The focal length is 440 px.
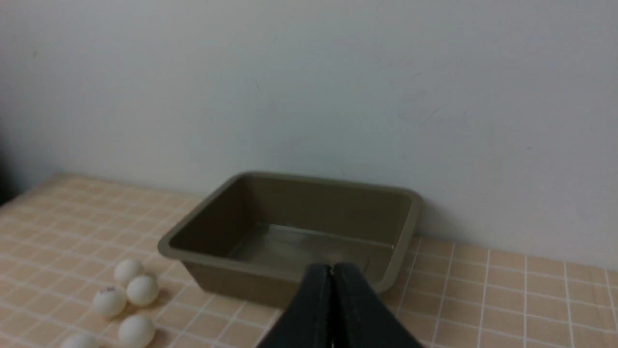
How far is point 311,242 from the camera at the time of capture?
68.1 centimetres

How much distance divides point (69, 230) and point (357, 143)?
54.7 cm

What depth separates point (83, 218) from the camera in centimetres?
82.4

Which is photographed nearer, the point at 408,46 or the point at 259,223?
the point at 408,46

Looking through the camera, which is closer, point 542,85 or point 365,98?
point 542,85

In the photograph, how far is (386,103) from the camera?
596 millimetres

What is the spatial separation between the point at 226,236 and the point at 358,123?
0.261 metres

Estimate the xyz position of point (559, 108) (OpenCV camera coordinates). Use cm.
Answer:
(28.0, -8.5, 51.1)

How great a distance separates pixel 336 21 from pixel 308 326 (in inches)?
21.15

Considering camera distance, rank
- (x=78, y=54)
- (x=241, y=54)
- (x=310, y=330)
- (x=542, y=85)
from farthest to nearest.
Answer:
(x=78, y=54) → (x=241, y=54) → (x=542, y=85) → (x=310, y=330)

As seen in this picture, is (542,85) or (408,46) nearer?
(542,85)

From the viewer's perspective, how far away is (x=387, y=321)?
0.279 ft

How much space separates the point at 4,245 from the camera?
76.7cm

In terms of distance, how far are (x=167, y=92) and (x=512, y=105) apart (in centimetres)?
53.9

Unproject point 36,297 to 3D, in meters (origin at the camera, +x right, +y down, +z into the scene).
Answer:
(-0.409, 0.168, 0.639)

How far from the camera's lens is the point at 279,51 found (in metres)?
0.621

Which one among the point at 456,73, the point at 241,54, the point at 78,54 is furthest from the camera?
the point at 78,54

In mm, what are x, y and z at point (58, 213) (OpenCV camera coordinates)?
(-502, 61, 852)

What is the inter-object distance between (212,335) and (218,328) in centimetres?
1.0

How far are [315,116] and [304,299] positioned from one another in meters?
0.570

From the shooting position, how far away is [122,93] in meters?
0.793

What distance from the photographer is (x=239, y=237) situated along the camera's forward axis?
27.26 inches

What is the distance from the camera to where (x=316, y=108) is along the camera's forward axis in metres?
0.643
